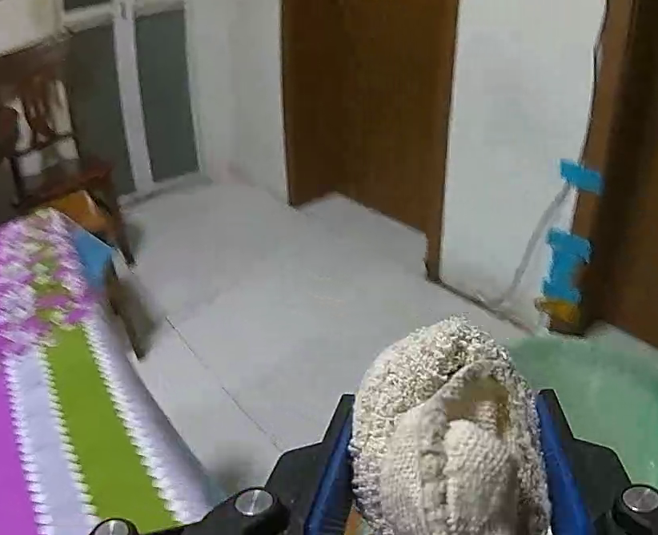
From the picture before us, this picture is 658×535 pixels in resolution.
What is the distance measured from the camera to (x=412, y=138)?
1812 mm

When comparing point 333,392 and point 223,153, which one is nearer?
point 333,392

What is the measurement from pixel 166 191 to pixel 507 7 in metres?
1.979

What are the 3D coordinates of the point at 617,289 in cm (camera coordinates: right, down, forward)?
(86.4, 6.1, 129.8)

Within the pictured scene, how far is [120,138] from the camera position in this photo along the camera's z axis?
2262mm

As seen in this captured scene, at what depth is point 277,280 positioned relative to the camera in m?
1.751

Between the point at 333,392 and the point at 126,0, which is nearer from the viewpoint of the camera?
the point at 333,392

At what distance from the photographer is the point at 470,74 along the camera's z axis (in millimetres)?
1239

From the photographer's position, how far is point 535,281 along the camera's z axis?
131.0 cm

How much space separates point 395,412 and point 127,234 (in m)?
2.297

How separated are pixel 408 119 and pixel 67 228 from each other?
1.470m

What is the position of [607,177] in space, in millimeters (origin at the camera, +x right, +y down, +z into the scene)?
(665, -231, 1044)

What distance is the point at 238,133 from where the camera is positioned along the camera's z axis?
2.468 meters

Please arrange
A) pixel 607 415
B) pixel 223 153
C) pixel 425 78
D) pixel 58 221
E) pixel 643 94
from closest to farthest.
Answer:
pixel 607 415 < pixel 58 221 < pixel 643 94 < pixel 425 78 < pixel 223 153

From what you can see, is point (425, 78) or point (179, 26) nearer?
point (425, 78)

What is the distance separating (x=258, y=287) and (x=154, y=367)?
48.7 centimetres

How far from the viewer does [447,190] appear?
146.7cm

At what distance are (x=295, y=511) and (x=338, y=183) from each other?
2.263 meters

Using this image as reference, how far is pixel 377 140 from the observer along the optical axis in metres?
1.975

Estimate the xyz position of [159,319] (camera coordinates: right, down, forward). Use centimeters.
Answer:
(-58.7, 16.6, 160.9)

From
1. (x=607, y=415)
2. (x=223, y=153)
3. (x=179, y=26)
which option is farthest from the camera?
(x=223, y=153)

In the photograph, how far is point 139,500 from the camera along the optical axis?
0.231 metres

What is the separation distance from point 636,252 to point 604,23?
67.8 centimetres
